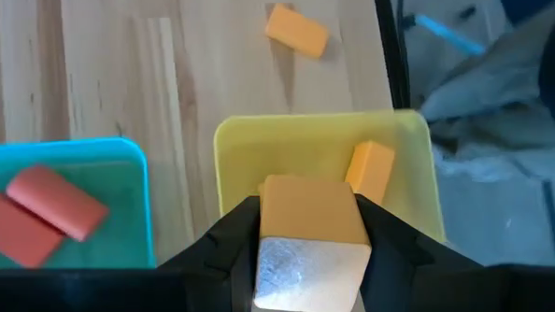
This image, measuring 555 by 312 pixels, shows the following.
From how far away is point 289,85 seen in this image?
30.9 centimetres

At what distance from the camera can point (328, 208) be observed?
0.09m

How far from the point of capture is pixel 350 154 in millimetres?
315

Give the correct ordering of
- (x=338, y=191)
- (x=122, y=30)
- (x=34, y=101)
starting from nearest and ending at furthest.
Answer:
(x=338, y=191) < (x=34, y=101) < (x=122, y=30)

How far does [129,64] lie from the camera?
0.878 ft

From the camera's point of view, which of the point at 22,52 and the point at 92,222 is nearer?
the point at 92,222

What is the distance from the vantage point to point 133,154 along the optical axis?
22.8 cm

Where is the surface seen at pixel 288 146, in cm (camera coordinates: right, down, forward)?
(1.0, -1.0, 29.6)

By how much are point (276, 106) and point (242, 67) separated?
1.96 inches

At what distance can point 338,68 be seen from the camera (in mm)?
328

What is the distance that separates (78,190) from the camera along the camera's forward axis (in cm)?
22.7

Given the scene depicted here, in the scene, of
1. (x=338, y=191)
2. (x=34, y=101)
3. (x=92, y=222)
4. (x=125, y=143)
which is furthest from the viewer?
(x=34, y=101)

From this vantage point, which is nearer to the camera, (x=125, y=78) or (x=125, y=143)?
(x=125, y=143)

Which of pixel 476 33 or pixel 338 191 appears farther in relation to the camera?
pixel 476 33

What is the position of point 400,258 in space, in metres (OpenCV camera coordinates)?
(0.027, 0.022, 0.066)

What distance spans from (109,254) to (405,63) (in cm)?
35.9

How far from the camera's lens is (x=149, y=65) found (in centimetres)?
27.2

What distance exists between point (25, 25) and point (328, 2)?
28.6 centimetres

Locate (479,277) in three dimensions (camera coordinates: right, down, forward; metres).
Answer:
(0.030, 0.018, 0.045)

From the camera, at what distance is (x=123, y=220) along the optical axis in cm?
25.0

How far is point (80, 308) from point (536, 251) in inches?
79.83

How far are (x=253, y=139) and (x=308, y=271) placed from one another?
214mm

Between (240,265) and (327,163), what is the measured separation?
0.808ft
